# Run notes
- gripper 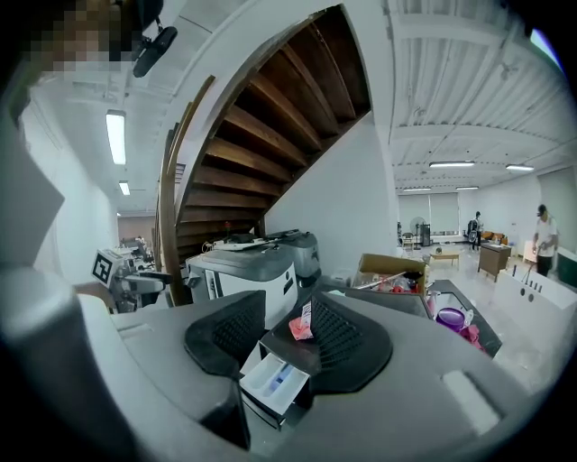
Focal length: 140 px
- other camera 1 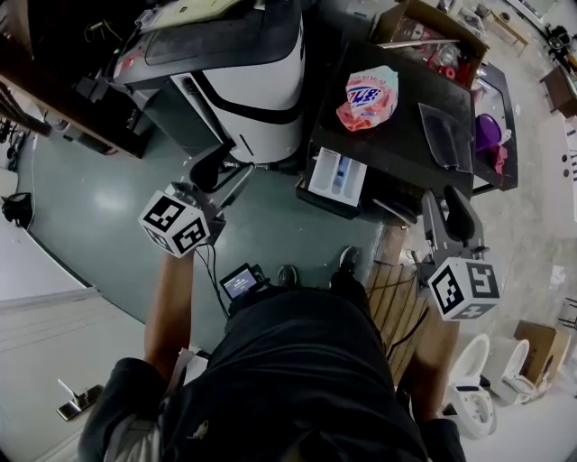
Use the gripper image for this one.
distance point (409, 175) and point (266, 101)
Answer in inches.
185.7 inches
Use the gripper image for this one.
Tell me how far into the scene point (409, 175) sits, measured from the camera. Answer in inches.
128.3 inches
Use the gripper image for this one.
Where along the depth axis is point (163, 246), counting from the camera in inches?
42.6 inches
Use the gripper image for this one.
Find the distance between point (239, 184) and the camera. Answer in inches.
51.8 inches
